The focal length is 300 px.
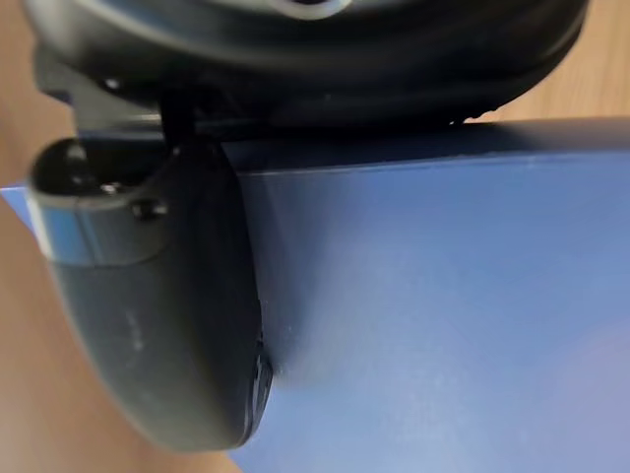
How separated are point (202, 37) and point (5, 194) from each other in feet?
0.376

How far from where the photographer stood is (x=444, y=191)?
57 mm

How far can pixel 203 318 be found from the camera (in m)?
0.062

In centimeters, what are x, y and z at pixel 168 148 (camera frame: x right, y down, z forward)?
(-2.8, -1.7, 5.4)

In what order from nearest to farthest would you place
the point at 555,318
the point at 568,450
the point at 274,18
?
the point at 274,18, the point at 555,318, the point at 568,450

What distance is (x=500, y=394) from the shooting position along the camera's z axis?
0.257 ft

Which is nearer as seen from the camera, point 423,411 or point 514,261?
point 514,261

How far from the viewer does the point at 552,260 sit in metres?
0.059

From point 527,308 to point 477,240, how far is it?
0.067 ft

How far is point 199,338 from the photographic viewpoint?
63 mm

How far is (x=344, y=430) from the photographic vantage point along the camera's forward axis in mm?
102

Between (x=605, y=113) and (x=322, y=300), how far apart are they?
0.546m

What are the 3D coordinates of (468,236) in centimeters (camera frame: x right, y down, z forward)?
(3.0, -0.1, 6.0)

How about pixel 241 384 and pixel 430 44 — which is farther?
pixel 241 384

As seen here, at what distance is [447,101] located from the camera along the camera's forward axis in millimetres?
61

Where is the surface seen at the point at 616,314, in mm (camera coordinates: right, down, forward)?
(62, 16, 61)

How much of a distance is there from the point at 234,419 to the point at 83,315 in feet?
0.145

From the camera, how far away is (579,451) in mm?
84

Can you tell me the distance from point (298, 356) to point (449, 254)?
5.2cm

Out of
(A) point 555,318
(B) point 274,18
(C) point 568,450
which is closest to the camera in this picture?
(B) point 274,18

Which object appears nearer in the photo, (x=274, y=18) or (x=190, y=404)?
(x=274, y=18)

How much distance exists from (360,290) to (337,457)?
0.078 m

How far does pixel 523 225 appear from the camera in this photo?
0.057 m
